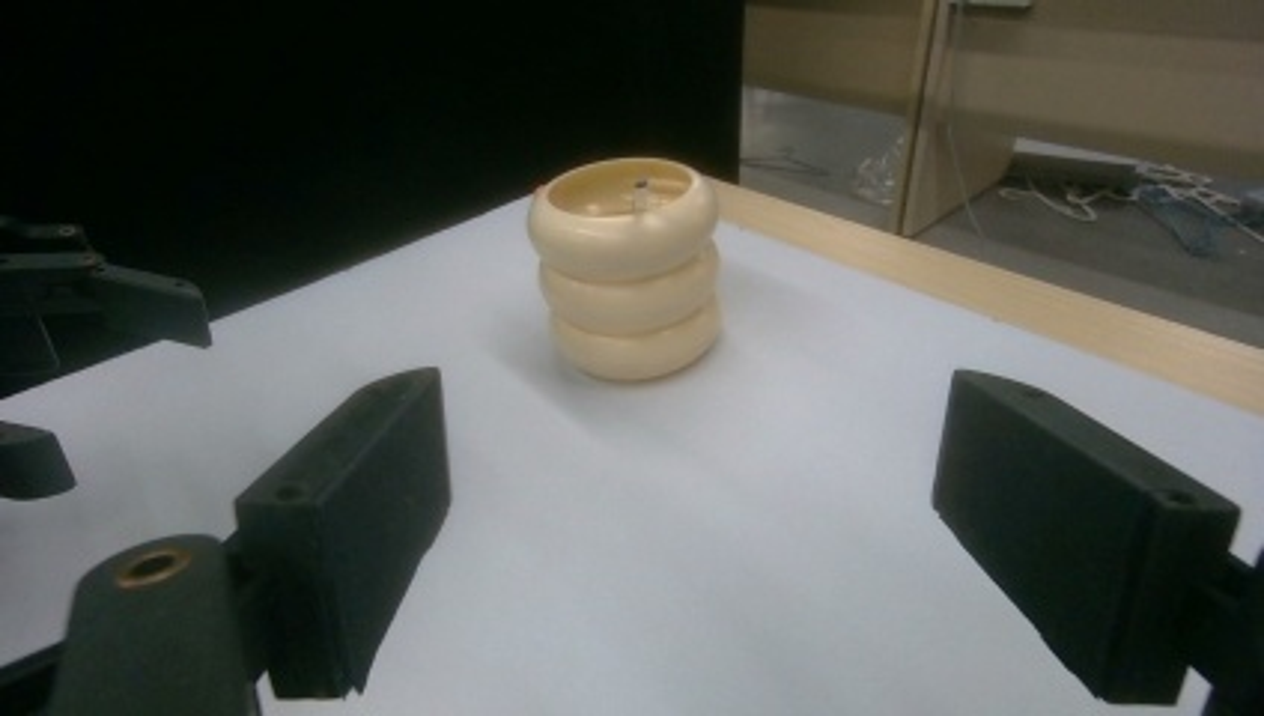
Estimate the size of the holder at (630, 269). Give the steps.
Actual size ≈ 13.1 cm
Edges: (621, 159), (627, 379)
Apparent size = √((627 − 621)² + (379 − 159)²) = 220 px
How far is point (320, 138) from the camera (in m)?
0.892
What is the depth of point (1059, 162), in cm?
202.5
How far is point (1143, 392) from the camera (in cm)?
32.6
